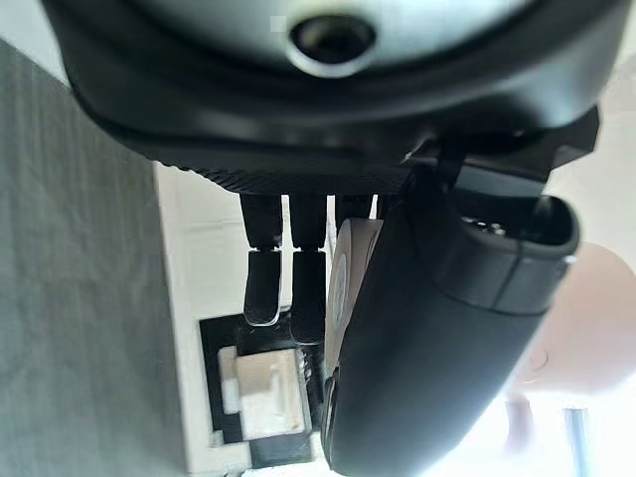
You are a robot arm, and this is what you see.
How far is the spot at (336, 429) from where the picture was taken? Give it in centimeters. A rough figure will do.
9 cm.
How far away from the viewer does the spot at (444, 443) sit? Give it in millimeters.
81 mm.
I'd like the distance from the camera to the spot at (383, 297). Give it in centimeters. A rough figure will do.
7 cm.
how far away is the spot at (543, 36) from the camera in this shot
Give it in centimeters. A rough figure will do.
4 cm.
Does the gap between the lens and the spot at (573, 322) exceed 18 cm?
Nope.
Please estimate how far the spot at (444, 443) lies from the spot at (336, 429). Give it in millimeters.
31 mm.
